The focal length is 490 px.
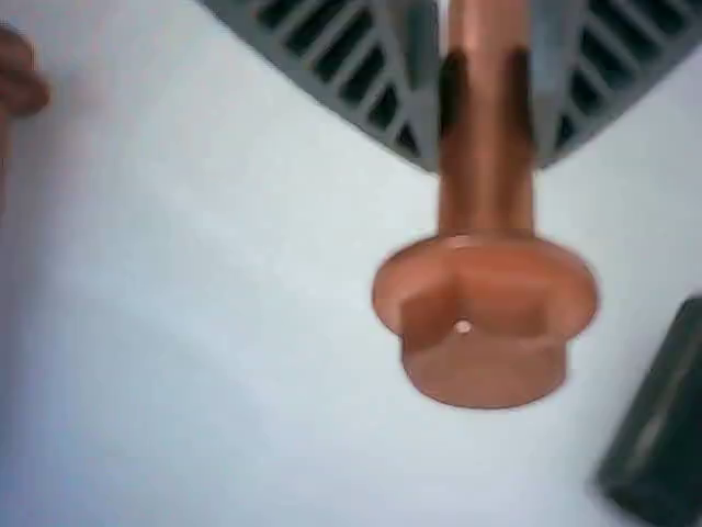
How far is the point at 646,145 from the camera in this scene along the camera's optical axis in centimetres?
17.5

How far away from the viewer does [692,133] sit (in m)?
0.172

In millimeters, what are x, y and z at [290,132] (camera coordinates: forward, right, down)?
(192, -23, -51)

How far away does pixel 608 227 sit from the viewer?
0.186 meters

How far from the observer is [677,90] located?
0.168 m

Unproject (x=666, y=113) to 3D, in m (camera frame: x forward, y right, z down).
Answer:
(0.171, 0.109, -0.051)

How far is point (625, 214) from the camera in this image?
183mm

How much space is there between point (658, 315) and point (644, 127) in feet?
0.238

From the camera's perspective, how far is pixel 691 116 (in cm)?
17.0

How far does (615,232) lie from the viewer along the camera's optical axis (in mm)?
186

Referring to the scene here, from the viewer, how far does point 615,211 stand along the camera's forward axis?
0.183 meters
